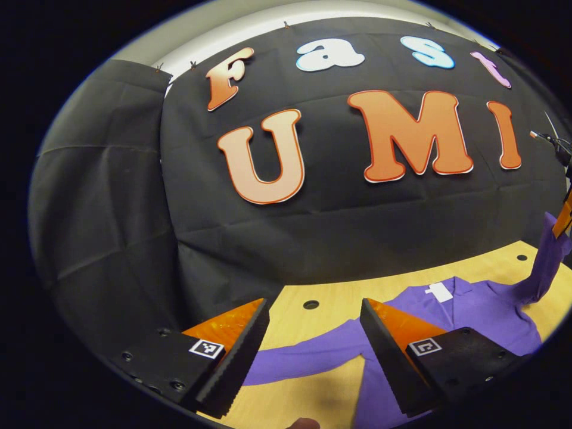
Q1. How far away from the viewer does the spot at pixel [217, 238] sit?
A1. Looks like 782 millimeters.

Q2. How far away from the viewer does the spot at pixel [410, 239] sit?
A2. Looks like 548 millimeters.

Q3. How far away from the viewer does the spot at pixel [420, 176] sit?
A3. Looks like 463 millimeters.

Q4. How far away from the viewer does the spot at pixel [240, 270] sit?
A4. Looks like 817 millimeters.

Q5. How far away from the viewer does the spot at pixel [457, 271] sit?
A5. Looks like 440 millimeters.

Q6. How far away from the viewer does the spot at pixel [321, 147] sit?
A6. Looks like 540 millimeters.

